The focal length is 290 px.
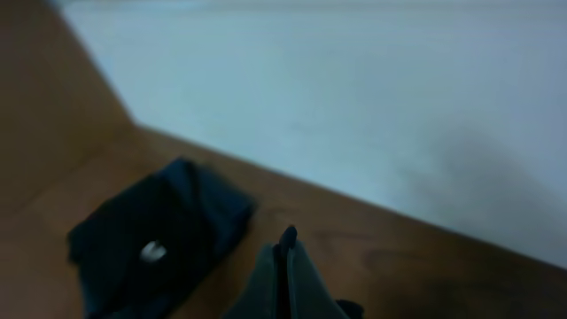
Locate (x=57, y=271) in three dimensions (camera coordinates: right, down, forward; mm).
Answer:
(-455, 231, 578)

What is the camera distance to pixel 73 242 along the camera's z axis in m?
0.469

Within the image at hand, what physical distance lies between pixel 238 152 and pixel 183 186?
0.171 meters

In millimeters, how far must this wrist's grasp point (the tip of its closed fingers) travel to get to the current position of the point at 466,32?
315

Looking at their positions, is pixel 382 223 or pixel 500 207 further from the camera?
pixel 382 223

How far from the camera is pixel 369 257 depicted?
0.480 meters

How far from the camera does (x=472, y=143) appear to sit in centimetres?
36.3

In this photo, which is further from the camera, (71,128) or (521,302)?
(71,128)

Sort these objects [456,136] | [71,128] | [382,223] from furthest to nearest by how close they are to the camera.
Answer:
1. [71,128]
2. [382,223]
3. [456,136]

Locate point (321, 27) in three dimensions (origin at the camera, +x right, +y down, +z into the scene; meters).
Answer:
(0.052, -0.169, 0.370)

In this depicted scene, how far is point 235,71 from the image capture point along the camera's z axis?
0.515 meters

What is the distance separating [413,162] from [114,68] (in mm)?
770

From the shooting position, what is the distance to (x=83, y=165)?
2.736ft

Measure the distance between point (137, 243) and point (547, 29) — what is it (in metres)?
0.573

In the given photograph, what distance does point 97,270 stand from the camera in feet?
1.426

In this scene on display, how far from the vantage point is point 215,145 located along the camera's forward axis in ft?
2.451

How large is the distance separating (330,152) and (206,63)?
287mm

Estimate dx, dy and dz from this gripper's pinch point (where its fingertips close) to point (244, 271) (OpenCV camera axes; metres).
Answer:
(-0.064, 0.164, 0.409)

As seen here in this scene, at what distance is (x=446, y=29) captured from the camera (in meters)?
0.296

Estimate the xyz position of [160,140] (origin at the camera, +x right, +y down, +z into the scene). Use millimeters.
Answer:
(-354, -52, 847)

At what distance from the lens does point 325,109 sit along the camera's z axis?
1.505 ft

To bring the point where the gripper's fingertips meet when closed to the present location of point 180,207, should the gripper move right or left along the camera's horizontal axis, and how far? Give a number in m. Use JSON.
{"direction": "left", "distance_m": 0.187}

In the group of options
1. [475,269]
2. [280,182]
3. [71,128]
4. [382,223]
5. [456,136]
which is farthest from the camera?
[71,128]

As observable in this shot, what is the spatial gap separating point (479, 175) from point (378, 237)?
0.624 feet

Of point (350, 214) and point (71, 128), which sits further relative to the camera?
point (71, 128)

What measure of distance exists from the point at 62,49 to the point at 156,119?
27.7 cm

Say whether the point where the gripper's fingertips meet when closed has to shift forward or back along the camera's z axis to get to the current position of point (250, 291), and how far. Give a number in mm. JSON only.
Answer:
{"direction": "back", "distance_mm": 31}
